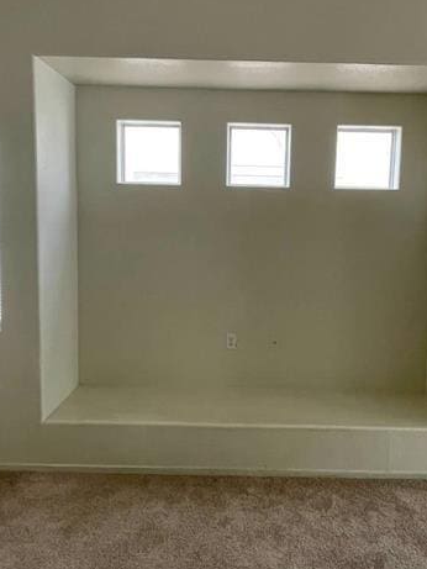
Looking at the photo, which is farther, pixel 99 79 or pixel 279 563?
pixel 99 79

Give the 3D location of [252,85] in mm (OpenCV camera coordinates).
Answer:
(264, -1340, 2539)

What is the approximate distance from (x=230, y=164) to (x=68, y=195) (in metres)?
1.14

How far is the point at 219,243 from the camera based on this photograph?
9.24 ft

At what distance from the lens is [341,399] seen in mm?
2725

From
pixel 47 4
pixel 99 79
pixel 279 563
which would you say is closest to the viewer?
pixel 279 563

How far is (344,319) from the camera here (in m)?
2.84

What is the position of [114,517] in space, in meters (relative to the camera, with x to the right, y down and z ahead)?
(-0.50, 1.19, 2.09)

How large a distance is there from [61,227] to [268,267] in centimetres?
144

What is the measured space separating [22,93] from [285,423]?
8.01ft

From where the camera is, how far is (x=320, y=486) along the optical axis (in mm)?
2278

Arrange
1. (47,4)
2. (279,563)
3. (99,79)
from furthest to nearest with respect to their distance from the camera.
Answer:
1. (99,79)
2. (47,4)
3. (279,563)

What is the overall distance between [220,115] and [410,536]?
2705 millimetres

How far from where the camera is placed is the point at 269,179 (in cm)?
278

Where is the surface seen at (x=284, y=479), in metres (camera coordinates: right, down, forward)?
(0.43, 1.16, 2.35)

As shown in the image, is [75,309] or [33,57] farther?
[75,309]

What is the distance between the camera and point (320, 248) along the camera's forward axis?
109 inches

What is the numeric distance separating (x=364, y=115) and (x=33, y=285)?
244 cm

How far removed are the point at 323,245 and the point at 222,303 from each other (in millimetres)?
855

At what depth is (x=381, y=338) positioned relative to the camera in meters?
2.84

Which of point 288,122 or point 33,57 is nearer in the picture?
point 33,57

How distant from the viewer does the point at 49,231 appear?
96.4 inches

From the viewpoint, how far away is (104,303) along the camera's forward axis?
2.92 m
